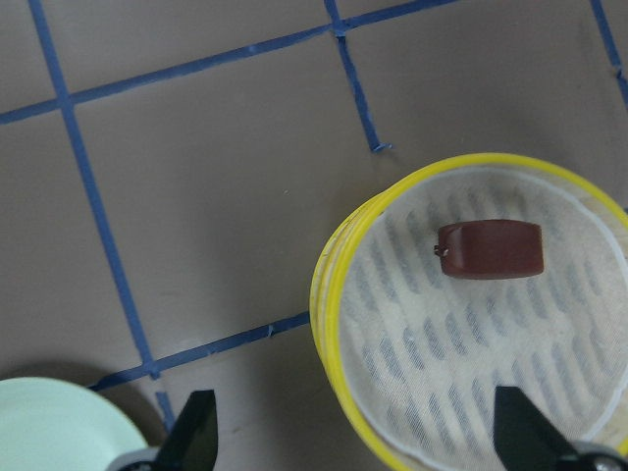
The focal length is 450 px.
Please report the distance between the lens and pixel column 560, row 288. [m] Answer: 0.317 m
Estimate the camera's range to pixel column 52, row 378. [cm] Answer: 37.8 cm
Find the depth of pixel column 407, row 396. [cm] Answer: 30.7 cm
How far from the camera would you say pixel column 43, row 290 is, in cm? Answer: 38.1 cm
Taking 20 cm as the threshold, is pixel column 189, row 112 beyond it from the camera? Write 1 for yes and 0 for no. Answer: 1
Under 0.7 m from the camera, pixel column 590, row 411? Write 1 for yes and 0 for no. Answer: 1
